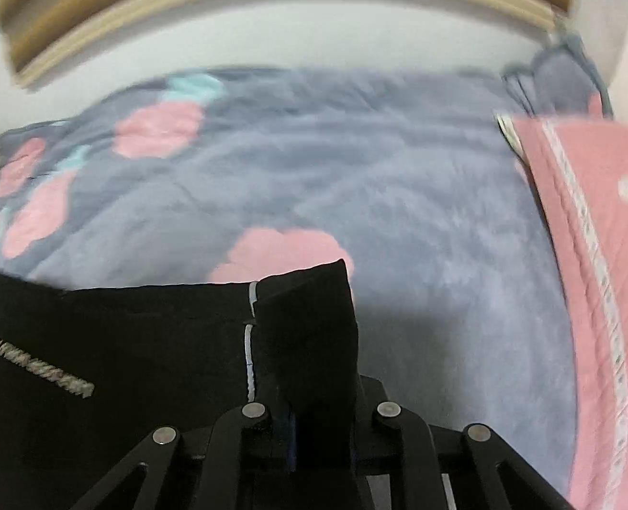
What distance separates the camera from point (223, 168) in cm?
39.3

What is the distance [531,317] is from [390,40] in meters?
0.568

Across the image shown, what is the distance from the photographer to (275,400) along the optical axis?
7.9cm

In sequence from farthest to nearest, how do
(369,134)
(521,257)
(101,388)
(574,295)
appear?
1. (369,134)
2. (521,257)
3. (574,295)
4. (101,388)

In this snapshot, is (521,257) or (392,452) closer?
(392,452)

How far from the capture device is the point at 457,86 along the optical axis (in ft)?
1.453

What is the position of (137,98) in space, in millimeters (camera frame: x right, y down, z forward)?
(-408, -371, 521)

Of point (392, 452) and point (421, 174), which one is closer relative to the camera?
point (392, 452)

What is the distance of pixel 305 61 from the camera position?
541 mm

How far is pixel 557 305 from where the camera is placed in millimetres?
239

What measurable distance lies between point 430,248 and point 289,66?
1.657 feet

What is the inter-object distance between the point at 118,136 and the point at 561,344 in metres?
0.786

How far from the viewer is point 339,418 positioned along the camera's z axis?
0.245 feet

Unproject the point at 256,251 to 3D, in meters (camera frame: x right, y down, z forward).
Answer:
(-0.062, -0.004, 0.314)

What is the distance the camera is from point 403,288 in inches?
11.07

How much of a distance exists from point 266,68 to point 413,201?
0.438 meters

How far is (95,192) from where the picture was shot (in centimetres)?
39.7

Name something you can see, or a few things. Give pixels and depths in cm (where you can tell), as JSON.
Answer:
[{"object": "grey pillow", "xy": [557, 80]}, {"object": "black garment", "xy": [107, 357], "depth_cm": 19.8}, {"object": "pink blanket", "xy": [624, 266]}]
